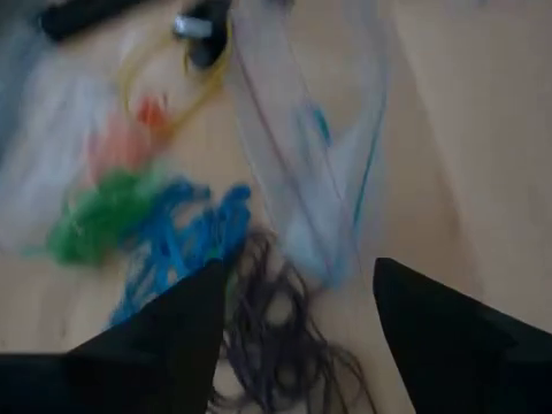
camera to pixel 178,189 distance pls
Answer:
Around 31.3 centimetres.
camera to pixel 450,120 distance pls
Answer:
Around 25.4 centimetres.
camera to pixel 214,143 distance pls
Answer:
Around 32.8 centimetres.
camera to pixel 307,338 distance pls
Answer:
Around 22.5 centimetres.
